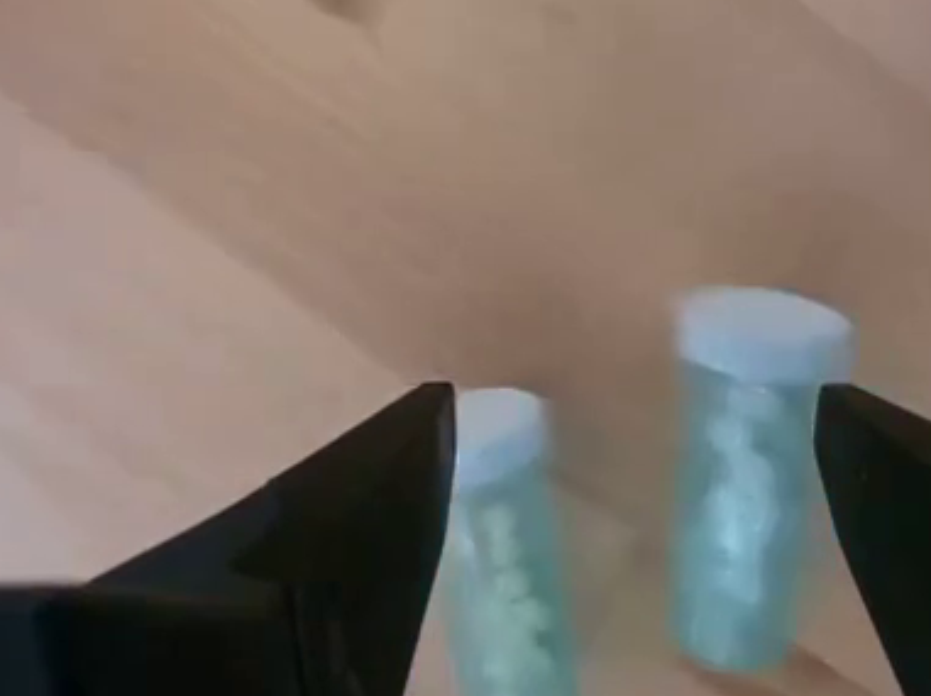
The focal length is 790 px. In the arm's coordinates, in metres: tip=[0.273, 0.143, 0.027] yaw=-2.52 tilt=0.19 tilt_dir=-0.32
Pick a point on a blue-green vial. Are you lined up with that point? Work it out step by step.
Blue-green vial: at (763, 343)
Spot straight below the gripper: (650, 333)
Error right in the picture ~ 0.019 m
Error up in the picture ~ 0.001 m
Picture right, in the arm's axes = (cos(yaw), sin(yaw)) = (cos(-2.52), sin(-2.52)) = (-0.813, -0.582)
Picture up, in the arm's axes = (-sin(yaw), cos(yaw)) = (0.582, -0.813)
Move = error right * picture right + error up * picture up = 0.019 * (-0.813, -0.582) + 0.001 * (0.582, -0.813) = (-0.015, -0.012) m
Goal = tip + move = (0.273, 0.143) + (-0.015, -0.012) = (0.258, 0.131) m
Length of the move = sqrt((-0.015)**2 + (-0.012)**2) = 0.019 m
Lined up (within 0.02 m)? 0.019 < 0.02, so yes
